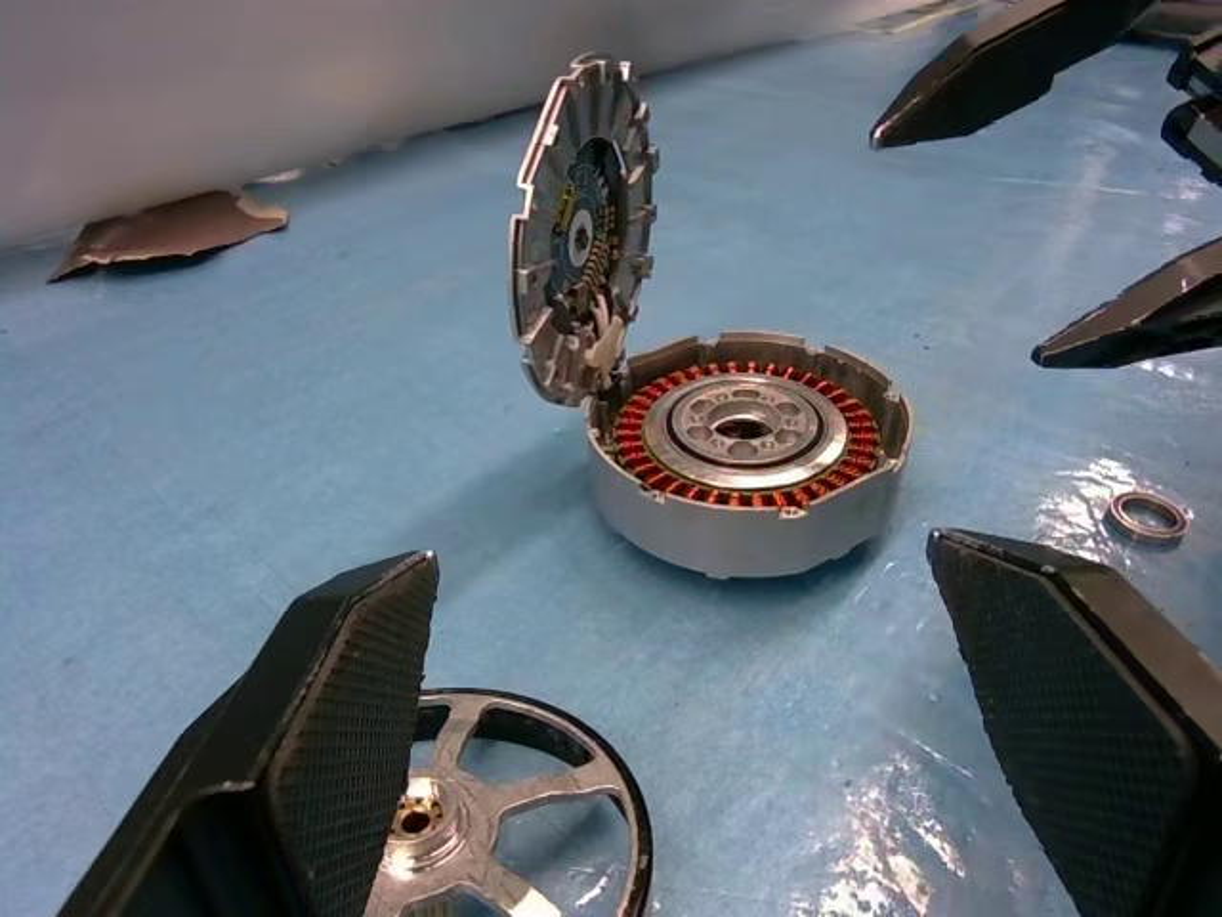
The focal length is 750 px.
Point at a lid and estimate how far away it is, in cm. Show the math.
Position in the image: (579, 234)
Endpoints: (569, 404), (595, 55)
Size in pixels = √((595 - 569)² + (404 - 55)²) = 350 px
True size ≈ 8.6 cm
Distance = focal length · true size / size in pixels = 750 · 8.6 / 350 = 18.4 cm
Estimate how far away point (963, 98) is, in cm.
18.5
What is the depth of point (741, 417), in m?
0.231
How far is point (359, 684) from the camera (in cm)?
7.8
